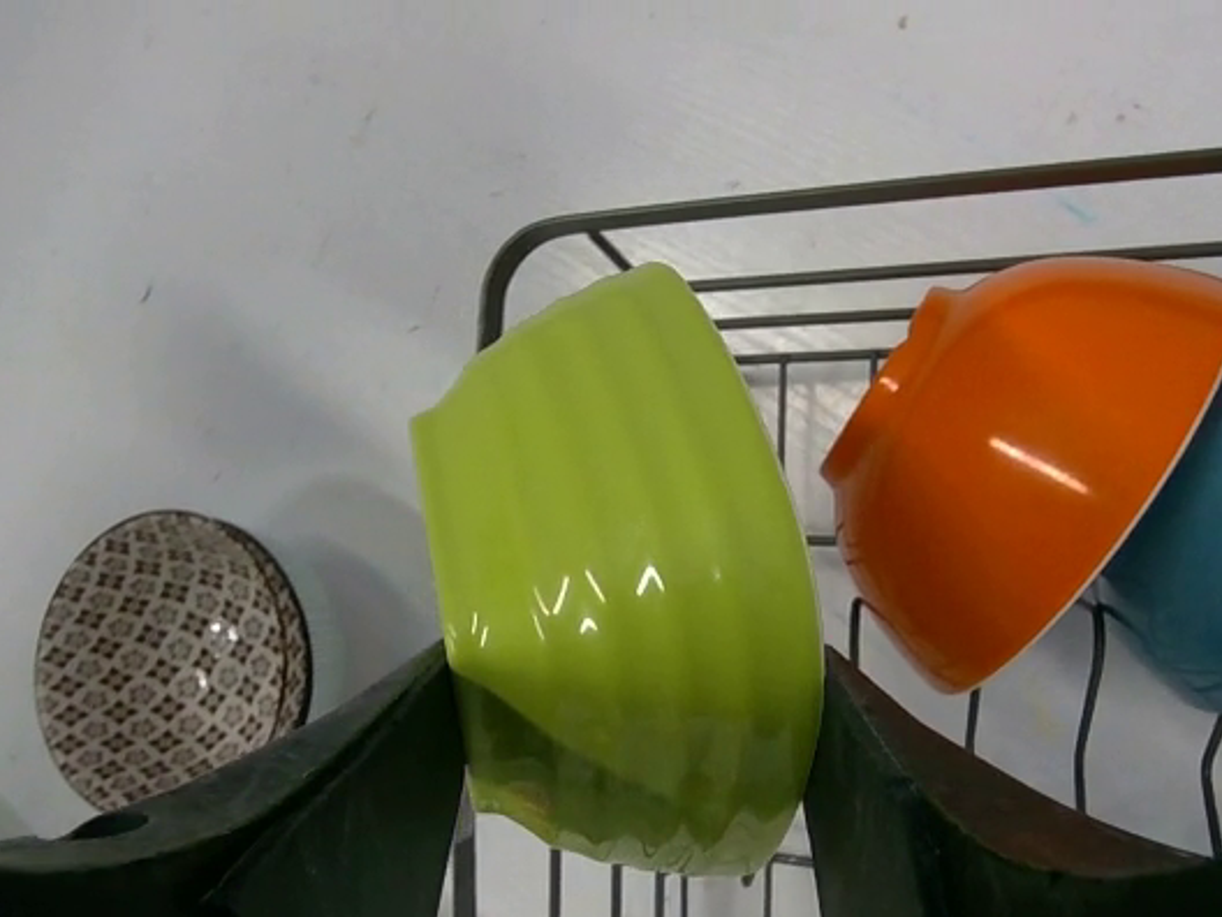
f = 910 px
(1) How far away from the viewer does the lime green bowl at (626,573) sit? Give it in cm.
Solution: 11.9 centimeters
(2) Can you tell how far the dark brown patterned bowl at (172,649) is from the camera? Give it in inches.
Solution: 15.2 inches
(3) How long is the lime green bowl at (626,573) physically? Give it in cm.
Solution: 9.3 centimeters
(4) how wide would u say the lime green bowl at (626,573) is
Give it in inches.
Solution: 2.0 inches
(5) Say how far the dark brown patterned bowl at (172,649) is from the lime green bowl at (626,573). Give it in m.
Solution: 0.339 meters
